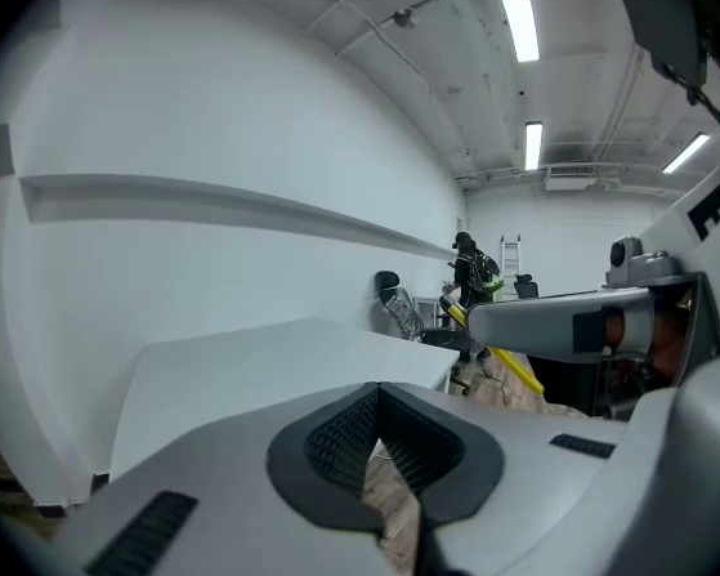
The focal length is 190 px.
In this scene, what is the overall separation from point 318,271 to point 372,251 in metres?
0.648

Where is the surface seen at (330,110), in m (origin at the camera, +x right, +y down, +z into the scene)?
(-0.246, -1.328, 1.151)

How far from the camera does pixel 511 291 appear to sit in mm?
3411

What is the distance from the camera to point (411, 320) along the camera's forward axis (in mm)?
1759

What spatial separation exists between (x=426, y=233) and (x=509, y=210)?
282.3cm

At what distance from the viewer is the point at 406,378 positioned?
541 millimetres

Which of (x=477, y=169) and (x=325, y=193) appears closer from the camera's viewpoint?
(x=325, y=193)

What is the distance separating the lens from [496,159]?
2718mm

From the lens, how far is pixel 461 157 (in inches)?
108.72

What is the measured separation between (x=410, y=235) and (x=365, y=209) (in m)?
0.762

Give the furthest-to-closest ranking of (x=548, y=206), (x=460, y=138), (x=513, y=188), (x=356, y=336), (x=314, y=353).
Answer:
(x=513, y=188), (x=548, y=206), (x=460, y=138), (x=356, y=336), (x=314, y=353)

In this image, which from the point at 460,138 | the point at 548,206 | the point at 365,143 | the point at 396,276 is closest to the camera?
the point at 365,143

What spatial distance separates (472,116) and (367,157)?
198.4 centimetres

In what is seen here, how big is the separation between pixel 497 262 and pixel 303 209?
4203mm

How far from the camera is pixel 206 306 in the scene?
86.9cm

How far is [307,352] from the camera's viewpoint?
754 millimetres

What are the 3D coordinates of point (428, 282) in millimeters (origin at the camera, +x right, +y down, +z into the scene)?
(1027, -78, 2811)

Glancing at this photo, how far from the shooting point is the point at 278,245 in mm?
1159

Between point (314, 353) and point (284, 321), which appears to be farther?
point (284, 321)

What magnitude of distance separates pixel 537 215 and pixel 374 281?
13.297ft

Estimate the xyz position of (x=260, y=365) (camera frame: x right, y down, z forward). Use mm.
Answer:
(-353, 272, 629)

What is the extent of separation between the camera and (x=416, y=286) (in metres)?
2.520

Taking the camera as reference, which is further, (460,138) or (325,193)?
(460,138)
